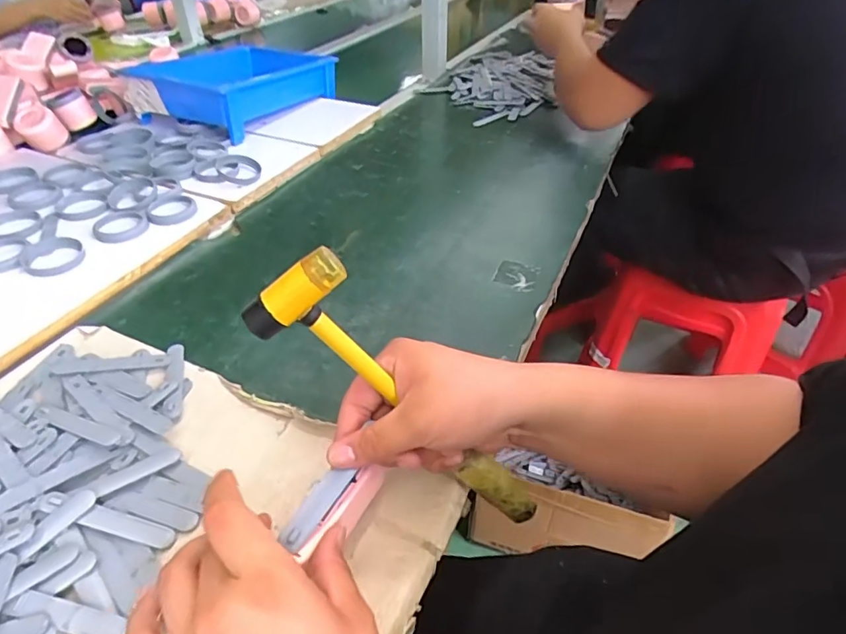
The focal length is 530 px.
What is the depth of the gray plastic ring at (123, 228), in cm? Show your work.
Edge pixels: (92, 232), (147, 220)
Actual span: about 6.6 cm
Apparent span = sqrt((147 - 92)^2 + (232 - 220)^2) = 56 px
Distance = focal length * actual span / apparent span = 530 * 6.6 / 56 = 62.5 cm
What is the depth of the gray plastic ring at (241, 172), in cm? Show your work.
Edge pixels: (215, 163), (260, 174)
Actual span: about 6.4 cm
Apparent span = sqrt((260 - 215)^2 + (174 - 163)^2) = 46 px
Distance = focal length * actual span / apparent span = 530 * 6.4 / 46 = 73.7 cm
